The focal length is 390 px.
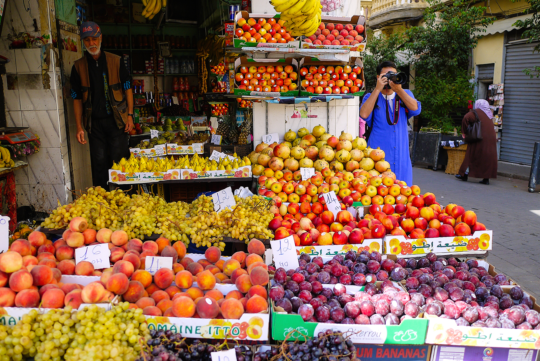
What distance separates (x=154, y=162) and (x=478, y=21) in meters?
11.5

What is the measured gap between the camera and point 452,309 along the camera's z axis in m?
1.94

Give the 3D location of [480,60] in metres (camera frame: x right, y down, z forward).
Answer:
(6.44, -3.67, 11.96)

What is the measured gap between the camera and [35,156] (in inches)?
200

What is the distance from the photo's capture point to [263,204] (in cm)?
304

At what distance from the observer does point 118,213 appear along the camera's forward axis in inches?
109

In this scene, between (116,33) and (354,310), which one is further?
(116,33)

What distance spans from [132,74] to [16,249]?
8.57 meters

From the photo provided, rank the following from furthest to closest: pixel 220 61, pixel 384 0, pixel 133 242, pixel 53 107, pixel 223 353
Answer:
1. pixel 384 0
2. pixel 220 61
3. pixel 53 107
4. pixel 133 242
5. pixel 223 353

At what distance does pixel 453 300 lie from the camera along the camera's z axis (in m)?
2.04

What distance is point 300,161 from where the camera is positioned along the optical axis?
14.2 feet

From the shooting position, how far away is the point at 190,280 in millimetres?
2068

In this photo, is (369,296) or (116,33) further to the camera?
(116,33)

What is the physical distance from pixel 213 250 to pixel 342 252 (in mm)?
894

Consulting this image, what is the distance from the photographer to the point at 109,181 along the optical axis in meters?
4.47

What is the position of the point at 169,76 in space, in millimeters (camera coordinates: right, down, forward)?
(-2662, -2765, 10352)

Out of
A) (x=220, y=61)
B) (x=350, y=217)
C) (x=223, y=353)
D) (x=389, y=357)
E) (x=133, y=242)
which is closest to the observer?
(x=223, y=353)

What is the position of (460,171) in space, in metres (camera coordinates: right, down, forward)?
(4.54, -0.21, 9.31)

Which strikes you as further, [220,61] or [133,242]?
[220,61]

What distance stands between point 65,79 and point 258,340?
478 centimetres

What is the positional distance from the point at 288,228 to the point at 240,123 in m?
3.71

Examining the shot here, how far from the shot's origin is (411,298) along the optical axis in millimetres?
2061

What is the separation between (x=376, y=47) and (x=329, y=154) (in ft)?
41.0
